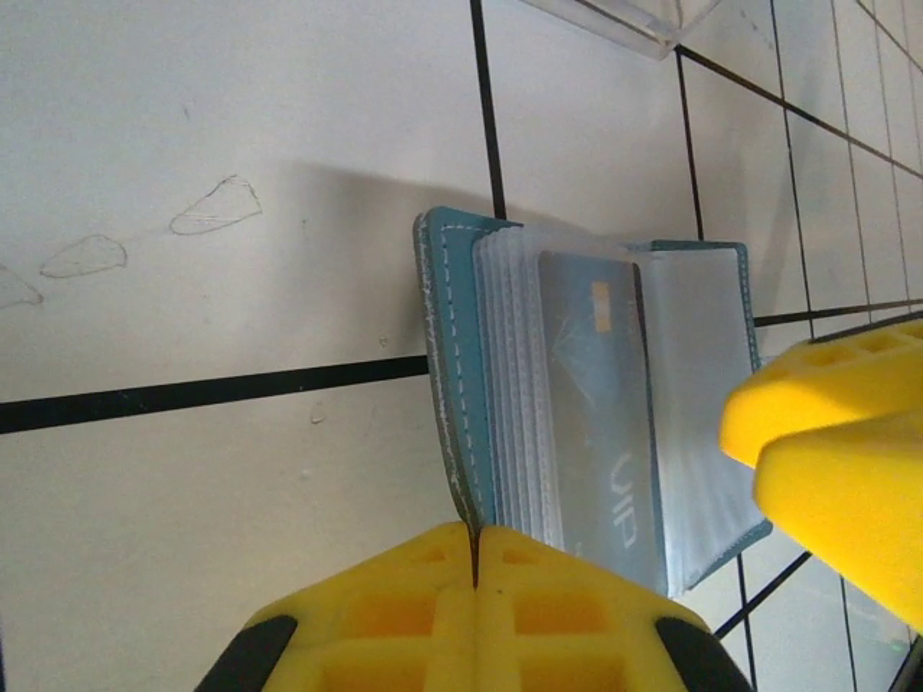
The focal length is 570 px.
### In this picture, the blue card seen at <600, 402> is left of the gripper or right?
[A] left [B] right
[B]

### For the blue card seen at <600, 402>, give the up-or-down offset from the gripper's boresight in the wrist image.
up 1.1 cm

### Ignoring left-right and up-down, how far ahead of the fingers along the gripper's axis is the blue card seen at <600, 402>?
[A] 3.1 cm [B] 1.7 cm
[A]

